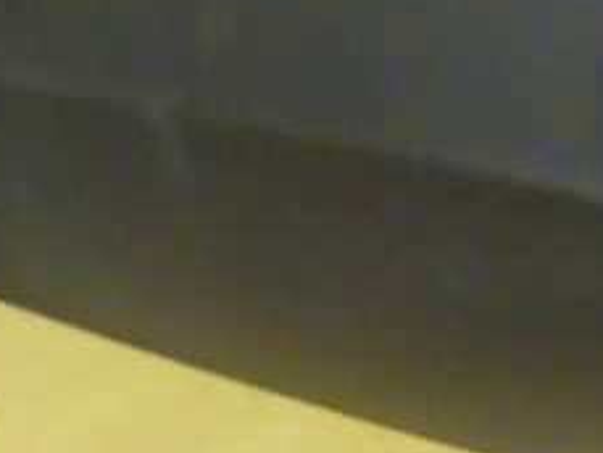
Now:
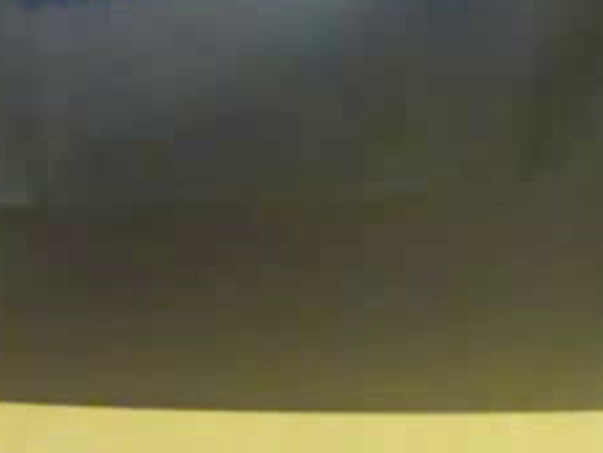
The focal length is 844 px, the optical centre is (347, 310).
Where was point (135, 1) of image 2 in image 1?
out of view
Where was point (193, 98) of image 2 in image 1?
out of view
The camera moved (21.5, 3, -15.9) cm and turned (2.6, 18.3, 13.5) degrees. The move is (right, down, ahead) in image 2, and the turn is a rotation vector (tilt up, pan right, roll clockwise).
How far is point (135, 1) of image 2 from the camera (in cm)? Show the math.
In image 1: out of view, so can't triangulate
Estimated depth ≈ 52.7 cm
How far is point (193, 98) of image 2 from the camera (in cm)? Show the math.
In image 1: out of view, so can't triangulate
Estimated depth ≈ 54.7 cm
